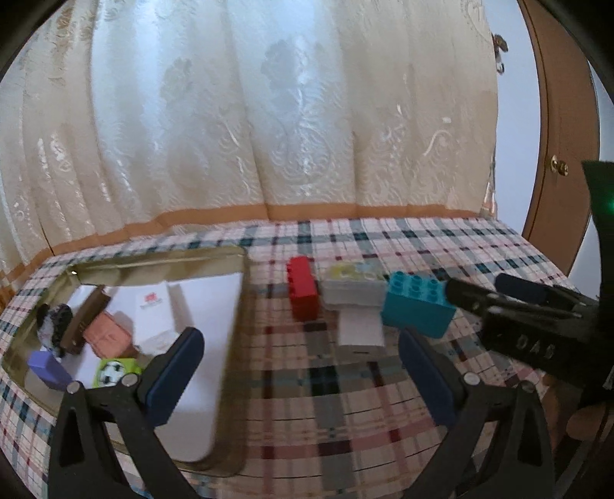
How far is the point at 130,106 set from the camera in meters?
0.244

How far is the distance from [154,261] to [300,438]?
0.762 ft

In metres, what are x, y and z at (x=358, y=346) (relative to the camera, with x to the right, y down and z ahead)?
(0.043, 0.061, 0.162)

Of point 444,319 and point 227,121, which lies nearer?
point 444,319

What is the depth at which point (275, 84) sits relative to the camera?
258 millimetres

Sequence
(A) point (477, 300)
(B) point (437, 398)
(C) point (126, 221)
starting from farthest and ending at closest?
(C) point (126, 221) > (A) point (477, 300) > (B) point (437, 398)

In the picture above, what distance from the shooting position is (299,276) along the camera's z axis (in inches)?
8.58

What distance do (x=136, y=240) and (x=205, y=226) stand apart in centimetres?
15.1

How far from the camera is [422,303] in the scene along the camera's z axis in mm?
169

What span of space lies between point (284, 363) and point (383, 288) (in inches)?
3.90

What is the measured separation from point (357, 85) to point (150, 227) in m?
0.424

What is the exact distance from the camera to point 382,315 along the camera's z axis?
0.631 feet

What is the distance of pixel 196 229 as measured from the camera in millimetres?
384

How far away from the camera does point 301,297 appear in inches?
7.66

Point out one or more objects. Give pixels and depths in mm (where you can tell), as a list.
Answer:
- red brick (303, 294): 197 mm
- green ball-print brick (111, 374)
- tray (161, 265): 236 mm
- pink block (108, 338): 156 mm
- purple block (48, 369)
- brown bar (85, 323)

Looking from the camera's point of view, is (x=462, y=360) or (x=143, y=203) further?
(x=143, y=203)

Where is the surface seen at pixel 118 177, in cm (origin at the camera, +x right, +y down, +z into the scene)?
(-31.4, -14.6, 29.4)

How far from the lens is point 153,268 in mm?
237
